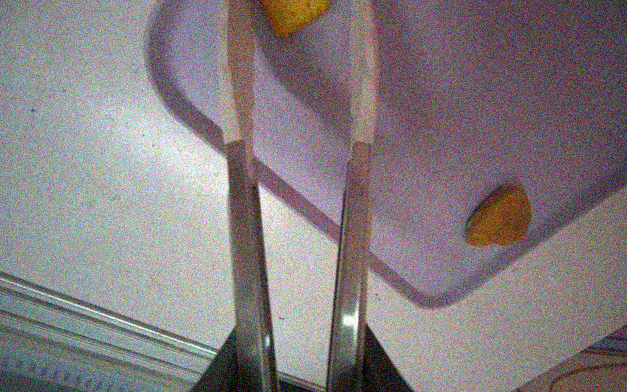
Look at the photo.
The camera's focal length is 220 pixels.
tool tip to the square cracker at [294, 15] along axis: 8.3 centimetres
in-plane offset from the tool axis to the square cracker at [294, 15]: Left 0.6 centimetres, then up 11.6 centimetres
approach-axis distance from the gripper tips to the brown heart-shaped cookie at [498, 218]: 9.3 centimetres
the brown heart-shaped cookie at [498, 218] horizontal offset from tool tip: Right 16.0 centimetres
